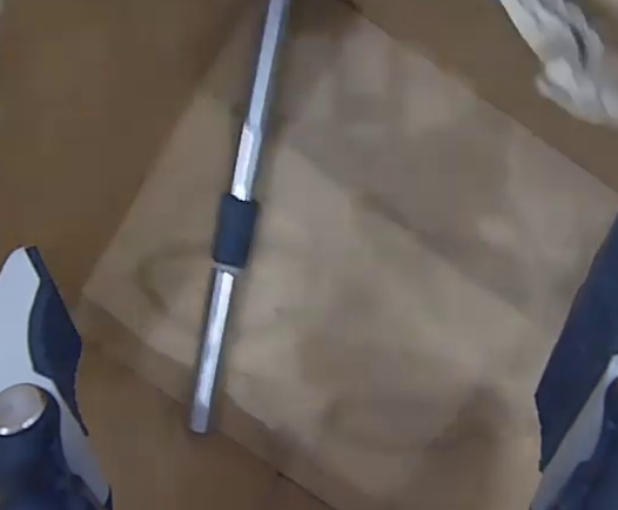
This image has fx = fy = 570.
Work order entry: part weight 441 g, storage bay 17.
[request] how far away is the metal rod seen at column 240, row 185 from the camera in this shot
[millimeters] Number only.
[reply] 275
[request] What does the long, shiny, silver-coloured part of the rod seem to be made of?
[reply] It seems to be made of metal.
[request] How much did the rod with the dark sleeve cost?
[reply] The photo can't tell us what the rod cost.
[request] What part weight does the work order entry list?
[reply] 441 g
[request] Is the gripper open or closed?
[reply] The gripper is open, with its two jaws spread wide apart.
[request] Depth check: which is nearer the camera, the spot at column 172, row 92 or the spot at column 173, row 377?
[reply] spot at column 172, row 92
